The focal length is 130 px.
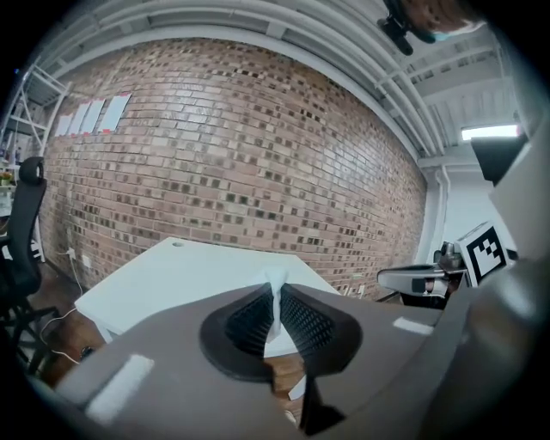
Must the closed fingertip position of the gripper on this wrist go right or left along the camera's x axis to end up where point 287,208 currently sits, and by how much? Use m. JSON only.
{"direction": "right", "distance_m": 0.074}

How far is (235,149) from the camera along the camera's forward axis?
0.681 m

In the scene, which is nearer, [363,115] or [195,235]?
[195,235]

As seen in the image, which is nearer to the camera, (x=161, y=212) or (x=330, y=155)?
(x=161, y=212)

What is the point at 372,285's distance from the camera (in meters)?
1.279

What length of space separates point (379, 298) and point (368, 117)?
93.07 inches

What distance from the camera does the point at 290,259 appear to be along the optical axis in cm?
76.3

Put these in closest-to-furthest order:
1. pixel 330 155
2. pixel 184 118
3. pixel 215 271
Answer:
1. pixel 215 271
2. pixel 184 118
3. pixel 330 155

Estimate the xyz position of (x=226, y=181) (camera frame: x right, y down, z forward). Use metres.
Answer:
(-0.273, -0.217, 0.692)

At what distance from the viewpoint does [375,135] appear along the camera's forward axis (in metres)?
1.017

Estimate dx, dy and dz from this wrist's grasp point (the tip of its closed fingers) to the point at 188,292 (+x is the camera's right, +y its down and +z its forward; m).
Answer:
(-0.246, 0.149, 0.182)

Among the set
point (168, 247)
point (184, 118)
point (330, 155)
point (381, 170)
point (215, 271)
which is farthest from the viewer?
point (381, 170)

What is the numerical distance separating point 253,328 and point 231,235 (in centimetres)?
71.1

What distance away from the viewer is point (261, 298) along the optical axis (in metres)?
0.089

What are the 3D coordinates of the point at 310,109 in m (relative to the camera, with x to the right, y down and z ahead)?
(0.271, -0.833, 0.780)

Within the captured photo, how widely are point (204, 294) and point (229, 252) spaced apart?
1.158 feet

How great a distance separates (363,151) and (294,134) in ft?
2.388

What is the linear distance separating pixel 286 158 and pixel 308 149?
189 mm

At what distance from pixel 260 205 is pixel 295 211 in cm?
23.1

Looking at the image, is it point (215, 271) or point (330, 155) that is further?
point (330, 155)

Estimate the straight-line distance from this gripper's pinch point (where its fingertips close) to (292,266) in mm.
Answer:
583

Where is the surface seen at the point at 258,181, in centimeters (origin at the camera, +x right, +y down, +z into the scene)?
(-9.7, -22.7, 74.5)

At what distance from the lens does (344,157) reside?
0.912 metres

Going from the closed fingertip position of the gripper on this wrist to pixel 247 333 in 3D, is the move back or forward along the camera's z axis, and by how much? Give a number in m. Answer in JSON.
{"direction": "back", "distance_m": 0.048}

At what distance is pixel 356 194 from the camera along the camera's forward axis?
99.2 centimetres

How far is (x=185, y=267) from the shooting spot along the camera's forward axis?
399 millimetres

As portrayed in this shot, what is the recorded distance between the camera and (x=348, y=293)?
3.730 feet
